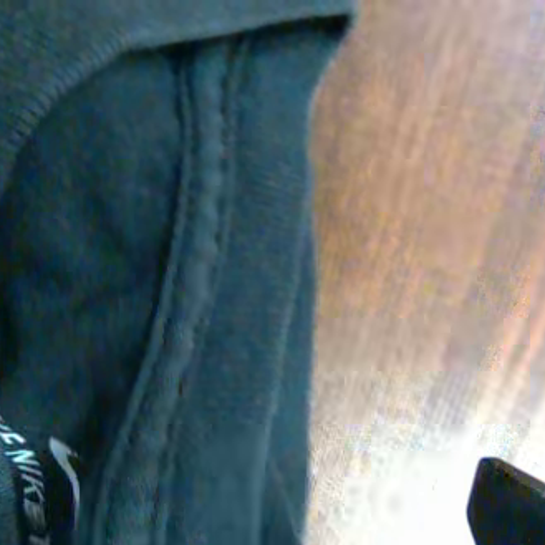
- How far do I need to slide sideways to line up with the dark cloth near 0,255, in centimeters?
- 3.9 centimeters to the left
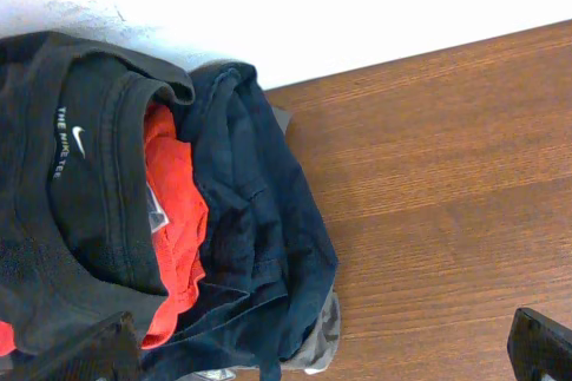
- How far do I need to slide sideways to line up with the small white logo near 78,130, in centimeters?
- 14.7 centimeters to the left
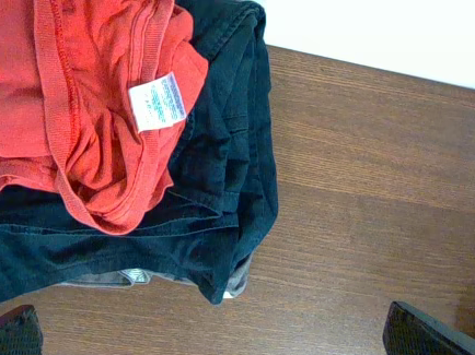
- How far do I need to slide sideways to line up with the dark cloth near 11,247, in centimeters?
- 15.8 centimeters to the left
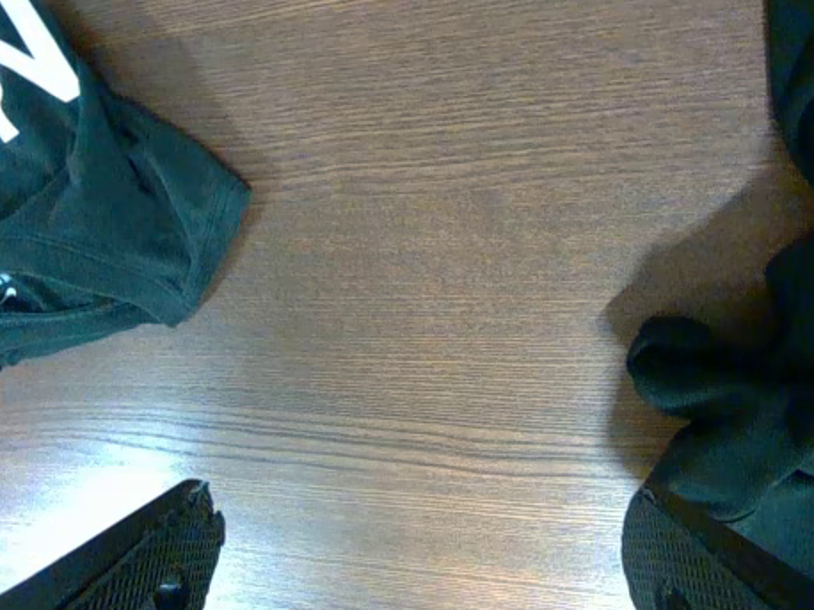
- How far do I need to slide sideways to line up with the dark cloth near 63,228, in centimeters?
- 20.3 centimeters to the left
